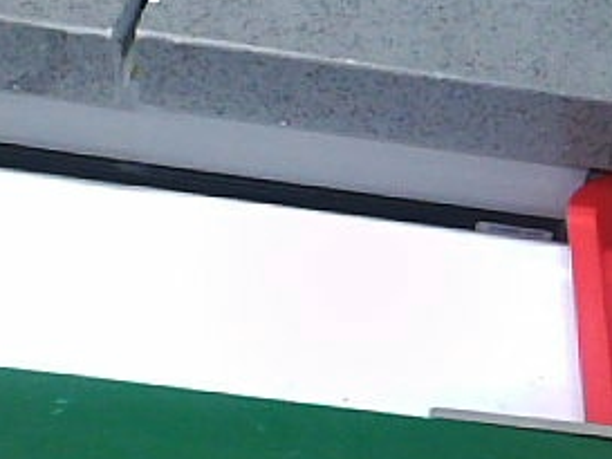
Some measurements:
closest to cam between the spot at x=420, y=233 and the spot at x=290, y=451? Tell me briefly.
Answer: The spot at x=290, y=451 is nearer.
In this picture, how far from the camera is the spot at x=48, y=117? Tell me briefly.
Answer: Somewhere near 54.8 cm.
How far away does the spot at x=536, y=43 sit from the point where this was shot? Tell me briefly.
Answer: Its depth is about 50.9 cm.
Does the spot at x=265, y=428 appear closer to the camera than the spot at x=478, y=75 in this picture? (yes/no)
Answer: yes
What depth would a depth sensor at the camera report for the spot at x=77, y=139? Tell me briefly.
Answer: 55.8 cm.
